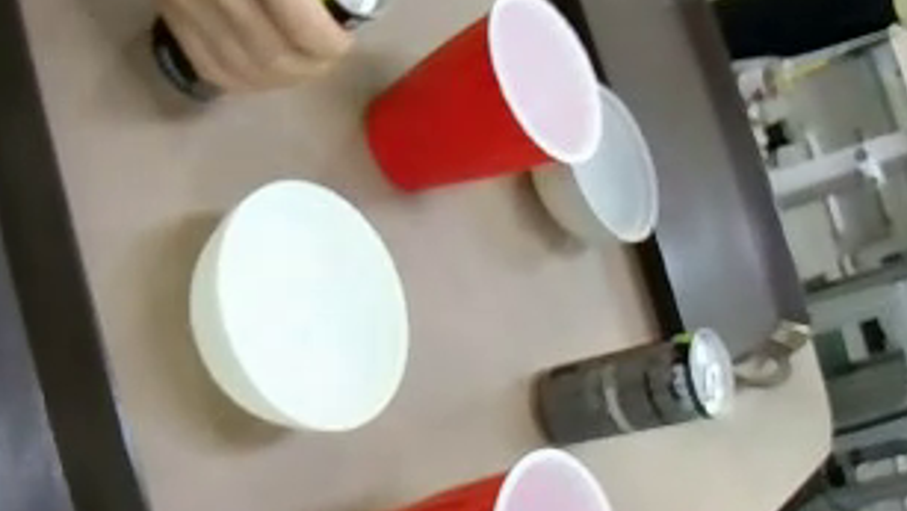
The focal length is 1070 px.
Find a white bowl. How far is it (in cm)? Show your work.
Pixel: (293, 305)
Edge pixels: (298, 181), (298, 426)
Size in pixels = 426 - 181 = 245 px
Real size: about 10.9 cm
Distance from the camera = focal length * real size / size in pixels = 1070 * 10.9 / 245 = 47.6 cm
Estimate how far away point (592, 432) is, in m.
0.63
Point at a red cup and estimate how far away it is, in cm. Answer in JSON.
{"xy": [506, 98], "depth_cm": 51.7}
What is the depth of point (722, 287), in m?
0.90
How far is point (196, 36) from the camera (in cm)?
45.0
